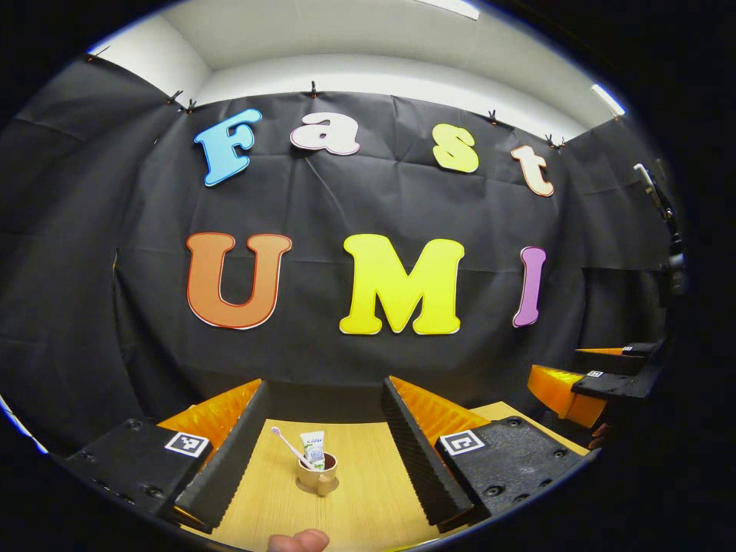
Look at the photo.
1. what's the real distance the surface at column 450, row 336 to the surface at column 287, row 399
51.9 cm
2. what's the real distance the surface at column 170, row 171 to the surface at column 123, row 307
53.5 cm
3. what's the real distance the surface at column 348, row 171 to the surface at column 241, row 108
54.7 cm
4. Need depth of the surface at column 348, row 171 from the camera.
67.3 cm
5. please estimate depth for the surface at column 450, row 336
67.1 cm
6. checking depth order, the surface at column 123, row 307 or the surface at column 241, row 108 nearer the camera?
the surface at column 123, row 307
